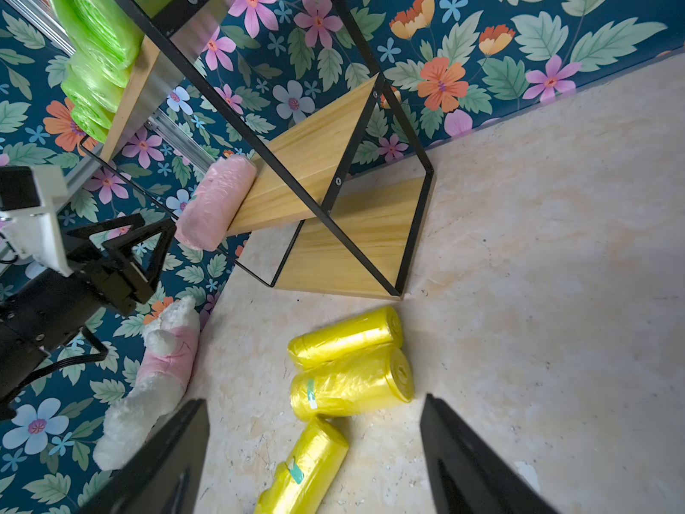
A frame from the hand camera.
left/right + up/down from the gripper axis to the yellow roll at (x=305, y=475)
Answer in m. left by 0.002 m, then down by 0.219 m
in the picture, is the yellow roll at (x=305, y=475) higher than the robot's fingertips no
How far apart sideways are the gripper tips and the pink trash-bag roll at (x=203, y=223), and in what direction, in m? left by 0.143 m
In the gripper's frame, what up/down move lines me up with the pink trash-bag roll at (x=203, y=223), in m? down by 0.056 m
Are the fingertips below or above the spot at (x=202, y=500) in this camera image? above
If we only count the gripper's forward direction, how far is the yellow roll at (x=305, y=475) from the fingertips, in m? 0.096 m
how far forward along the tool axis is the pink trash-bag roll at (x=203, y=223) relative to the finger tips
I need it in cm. 30.0 cm
